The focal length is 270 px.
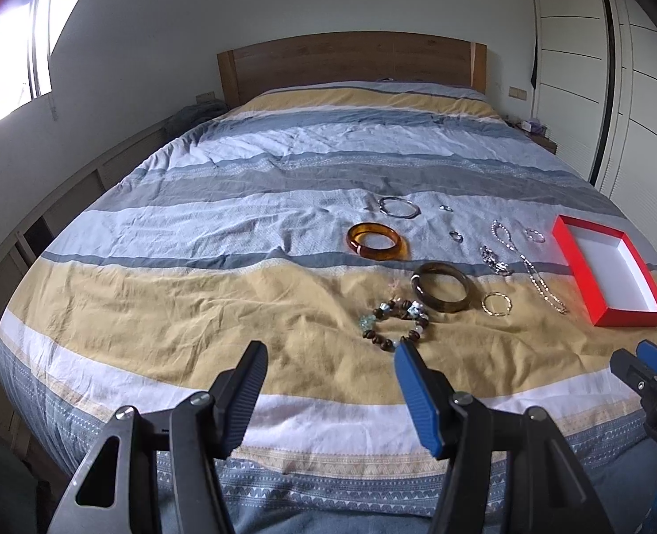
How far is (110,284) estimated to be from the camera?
1.097 feet

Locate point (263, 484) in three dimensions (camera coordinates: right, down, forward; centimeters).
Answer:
(-4.7, 15.3, 14.2)

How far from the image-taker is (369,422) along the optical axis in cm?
19.4

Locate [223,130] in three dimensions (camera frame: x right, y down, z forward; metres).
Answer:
(-0.497, -0.650, 1.107)

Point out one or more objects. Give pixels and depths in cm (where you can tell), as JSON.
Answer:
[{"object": "amber bangle", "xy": [376, 242]}, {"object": "empty red box", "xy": [609, 270]}, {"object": "beaded bracelet", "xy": [395, 323]}, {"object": "window", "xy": [12, 78]}, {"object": "wooden headboard", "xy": [353, 65], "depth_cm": 142.0}, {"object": "thin gold bracelet", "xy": [496, 303]}]

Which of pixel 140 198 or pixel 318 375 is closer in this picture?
pixel 318 375

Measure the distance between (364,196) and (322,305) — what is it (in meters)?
0.24

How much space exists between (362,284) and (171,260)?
290 millimetres

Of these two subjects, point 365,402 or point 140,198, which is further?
point 140,198

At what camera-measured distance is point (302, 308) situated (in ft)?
0.94

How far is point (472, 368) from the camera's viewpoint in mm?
214

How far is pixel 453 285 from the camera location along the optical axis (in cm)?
30.4

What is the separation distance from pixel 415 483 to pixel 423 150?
72.9 cm

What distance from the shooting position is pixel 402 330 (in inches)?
9.93

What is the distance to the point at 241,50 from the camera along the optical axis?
1368mm

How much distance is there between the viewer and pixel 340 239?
369 millimetres

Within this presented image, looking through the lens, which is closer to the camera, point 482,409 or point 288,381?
point 482,409

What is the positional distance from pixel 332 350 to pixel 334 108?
4.093 feet
